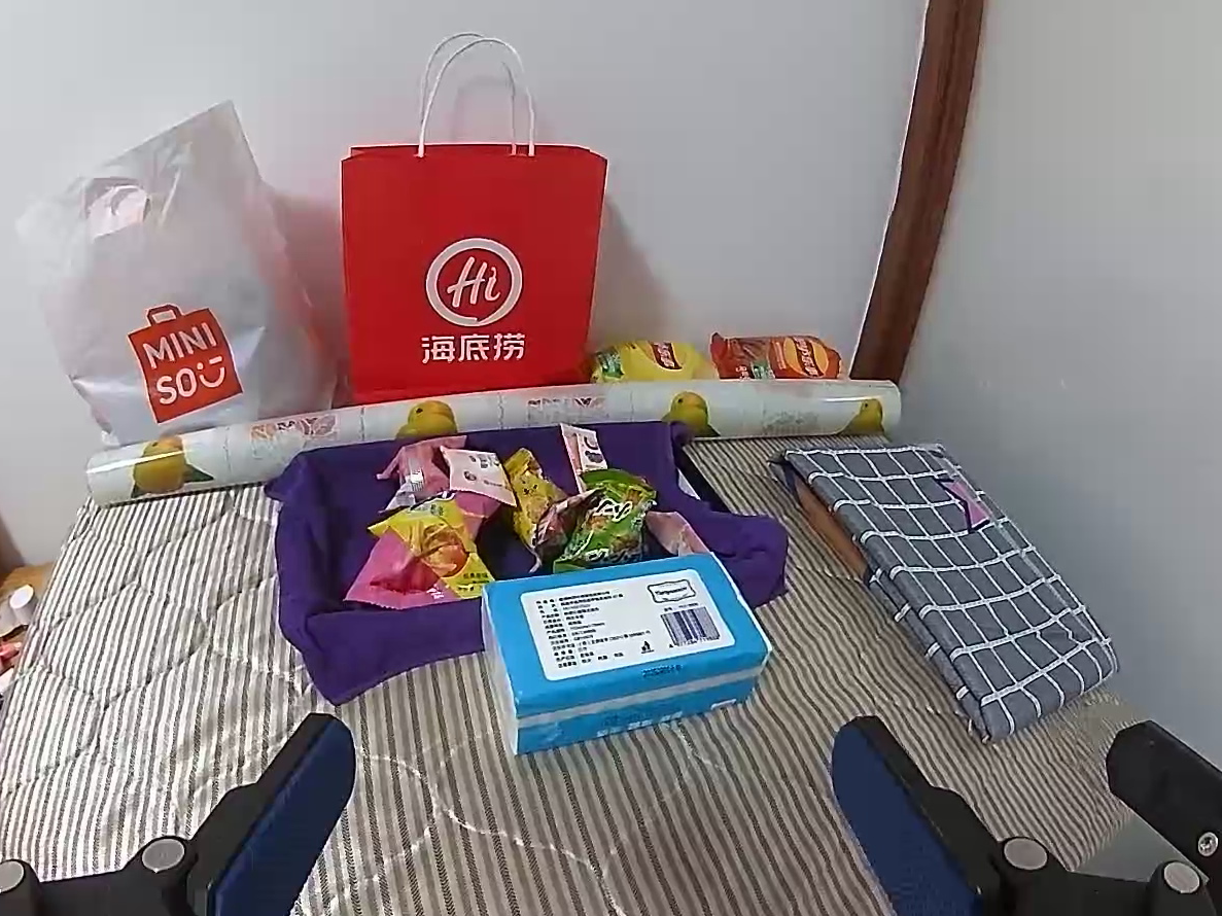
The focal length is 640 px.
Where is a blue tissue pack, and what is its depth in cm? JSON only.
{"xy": [625, 646], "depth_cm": 35.0}
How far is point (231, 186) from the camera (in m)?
0.370
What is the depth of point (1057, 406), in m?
0.579
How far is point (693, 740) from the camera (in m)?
0.371
